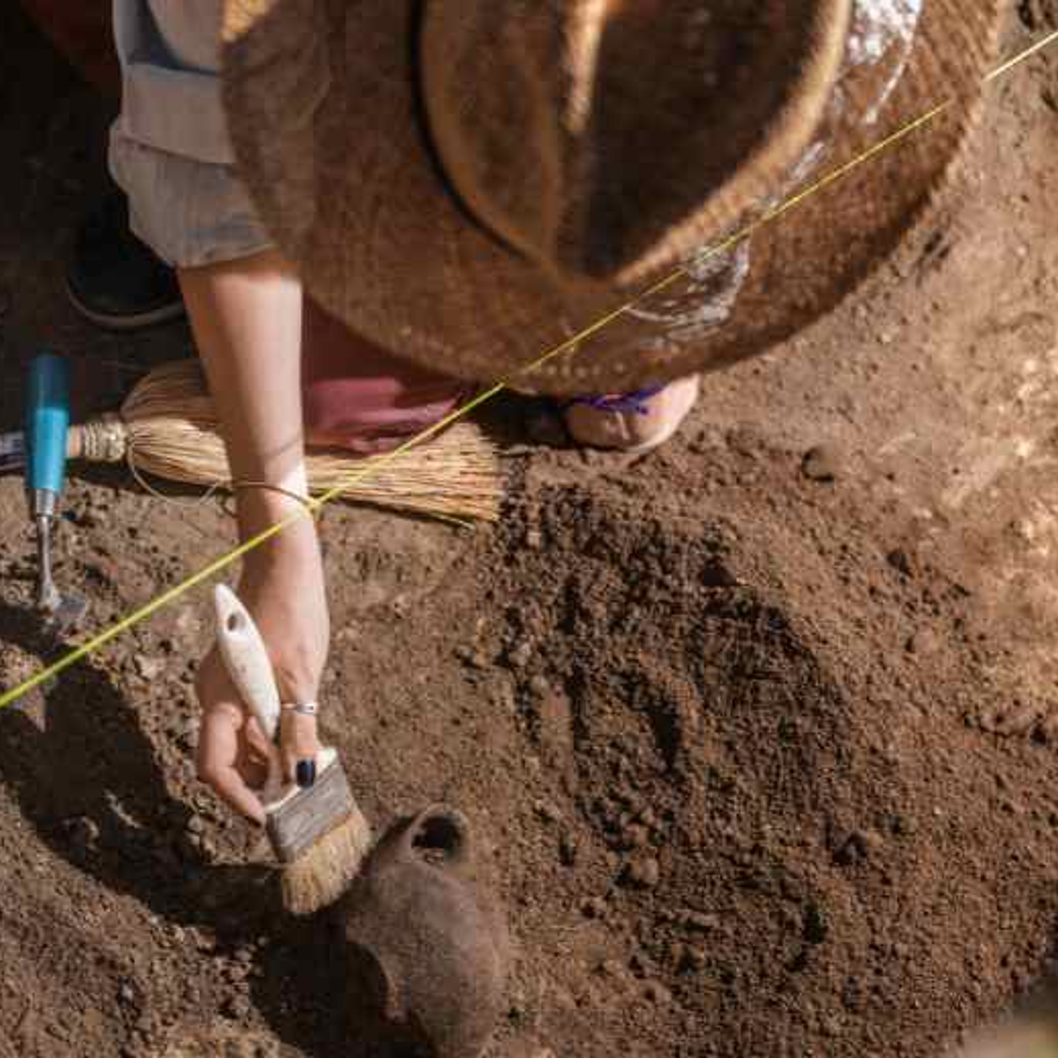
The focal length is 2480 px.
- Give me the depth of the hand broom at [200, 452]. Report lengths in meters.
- About 1.562 meters
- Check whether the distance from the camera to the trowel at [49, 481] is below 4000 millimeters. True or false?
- True
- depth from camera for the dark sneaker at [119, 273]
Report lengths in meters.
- About 1.629 meters
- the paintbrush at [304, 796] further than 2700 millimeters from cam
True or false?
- False
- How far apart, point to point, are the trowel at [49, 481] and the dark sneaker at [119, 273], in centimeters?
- About 19.5 centimeters
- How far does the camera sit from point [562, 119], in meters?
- About 1.064 meters
